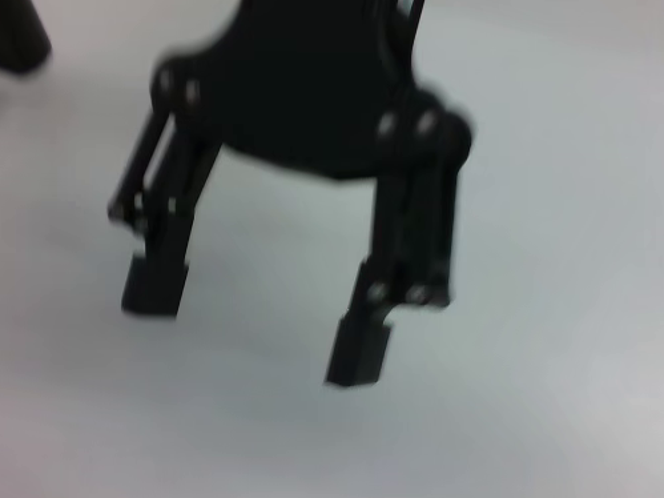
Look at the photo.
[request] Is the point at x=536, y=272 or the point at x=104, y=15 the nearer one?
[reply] The point at x=536, y=272.
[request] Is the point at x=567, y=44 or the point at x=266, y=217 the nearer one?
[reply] The point at x=266, y=217.
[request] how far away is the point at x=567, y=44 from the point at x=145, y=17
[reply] 9.3 inches.
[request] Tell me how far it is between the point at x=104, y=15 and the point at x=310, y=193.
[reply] 6.3 inches.
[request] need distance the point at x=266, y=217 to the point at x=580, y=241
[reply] 5.8 inches.
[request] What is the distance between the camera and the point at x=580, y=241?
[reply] 15.3 inches.
